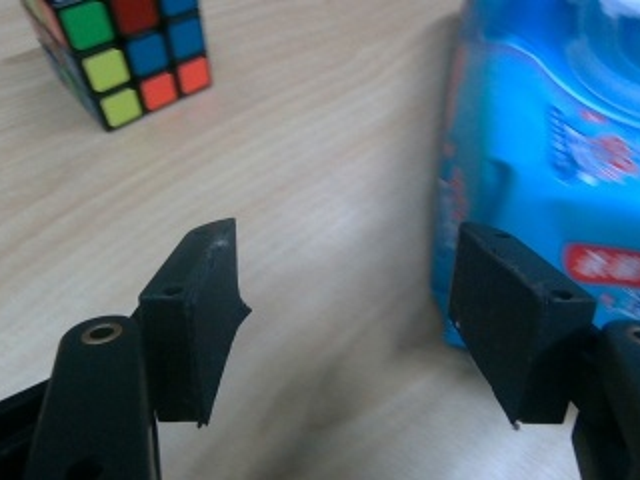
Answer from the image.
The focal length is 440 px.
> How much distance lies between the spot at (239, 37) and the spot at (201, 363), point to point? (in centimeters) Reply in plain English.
The distance is about 21.0 centimetres.
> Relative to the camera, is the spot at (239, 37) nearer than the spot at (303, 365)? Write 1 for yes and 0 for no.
0
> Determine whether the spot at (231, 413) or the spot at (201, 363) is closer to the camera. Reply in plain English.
Looks like the spot at (201, 363).
